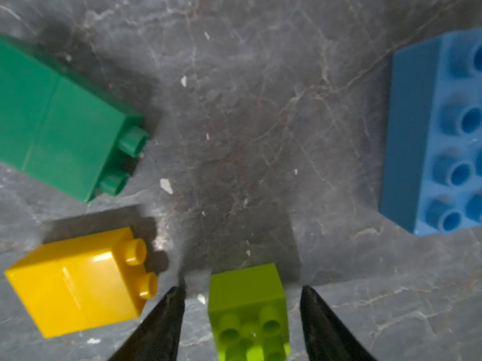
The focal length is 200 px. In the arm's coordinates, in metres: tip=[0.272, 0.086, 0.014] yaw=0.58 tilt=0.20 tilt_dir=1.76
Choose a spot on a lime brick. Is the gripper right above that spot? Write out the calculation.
Lime brick: pixel (248, 300)
Going straight down, the gripper lands at: (245, 296)
Error right in the picture ~ 0.000 m
Error up in the picture ~ 0.009 m
Picture right, in the arm's axes = (cos(yaw), sin(yaw)) = (cos(0.58), sin(0.58)) = (0.836, 0.548)
Picture up, in the arm's axes = (-sin(yaw), cos(yaw)) = (-0.548, 0.836)
Move = error right * picture right + error up * picture up = 0.000 * (0.836, 0.548) + 0.009 * (-0.548, 0.836) = (-0.005, 0.008) m
Goal = tip + move = (0.272, 0.086) + (-0.005, 0.008) = (0.267, 0.094) m
Length of the move = sqrt((-0.005)**2 + 0.008**2) = 0.009 m
Lined up (within 0.02 m)? 0.009 < 0.02, so yes
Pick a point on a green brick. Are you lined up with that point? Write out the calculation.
Green brick: pixel (44, 115)
Going straight down, the gripper lands at: (245, 296)
Error right in the picture ~ -0.061 m
Error up in the picture ~ 0.076 m
Picture right, in the arm's axes = (cos(yaw), sin(yaw)) = (cos(0.58), sin(0.58)) = (0.836, 0.548)
Picture up, in the arm's axes = (-sin(yaw), cos(yaw)) = (-0.548, 0.836)
Move = error right * picture right + error up * picture up = -0.061 * (0.836, 0.548) + 0.076 * (-0.548, 0.836) = (-0.093, 0.030) m
Goal = tip + move = (0.272, 0.086) + (-0.093, 0.030) = (0.179, 0.116) m
Length of the move = sqrt((-0.093)**2 + 0.030**2) = 0.098 m
Lined up (within 0.02 m)? 0.098 >= 0.02, so no
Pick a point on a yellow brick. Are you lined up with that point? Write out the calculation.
Yellow brick: pixel (82, 281)
Going straight down, the gripper lands at: (245, 296)
Error right in the picture ~ -0.062 m
Error up in the picture ~ 0.020 m
Picture right, in the arm's axes = (cos(yaw), sin(yaw)) = (cos(0.58), sin(0.58)) = (0.836, 0.548)
Picture up, in the arm's axes = (-sin(yaw), cos(yaw)) = (-0.548, 0.836)
Move = error right * picture right + error up * picture up = -0.062 * (0.836, 0.548) + 0.020 * (-0.548, 0.836) = (-0.063, -0.017) m
Goal = tip + move = (0.272, 0.086) + (-0.063, -0.017) = (0.209, 0.069) m
Length of the move = sqrt((-0.063)**2 + (-0.017)**2) = 0.065 m
Lined up (within 0.02 m)? 0.065 >= 0.02, so no
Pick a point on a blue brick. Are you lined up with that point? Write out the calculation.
Blue brick: pixel (454, 131)
Going straight down, the gripper lands at: (245, 296)
Error right in the picture ~ 0.062 m
Error up in the picture ~ 0.072 m
Picture right, in the arm's axes = (cos(yaw), sin(yaw)) = (cos(0.58), sin(0.58)) = (0.836, 0.548)
Picture up, in the arm's axes = (-sin(yaw), cos(yaw)) = (-0.548, 0.836)
Move = error right * picture right + error up * picture up = 0.062 * (0.836, 0.548) + 0.072 * (-0.548, 0.836) = (0.012, 0.094) m
Goal = tip + move = (0.272, 0.086) + (0.012, 0.094) = (0.284, 0.180) m
Length of the move = sqrt(0.012**2 + 0.094**2) = 0.095 m
Lined up (within 0.02 m)? 0.095 >= 0.02, so no
